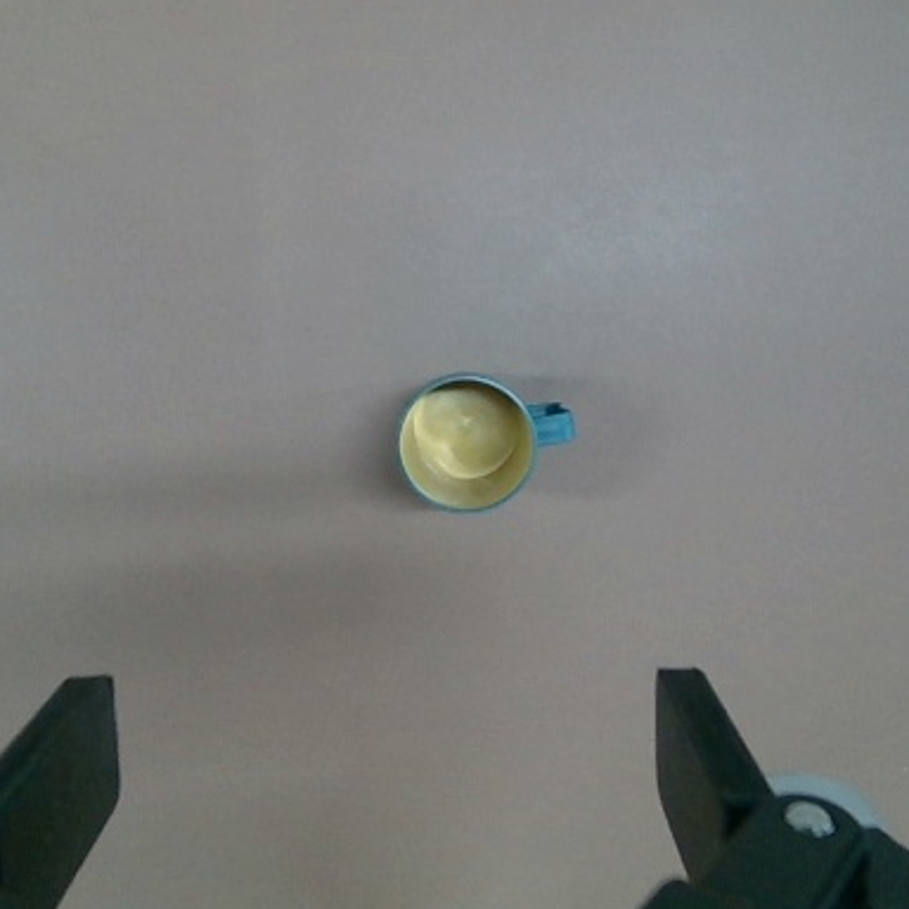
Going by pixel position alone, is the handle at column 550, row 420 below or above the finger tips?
Above.
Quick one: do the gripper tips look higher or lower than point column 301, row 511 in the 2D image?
Lower.
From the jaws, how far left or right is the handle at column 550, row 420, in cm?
Right: 8.0 cm.
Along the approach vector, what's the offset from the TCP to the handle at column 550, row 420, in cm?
42.8 cm.
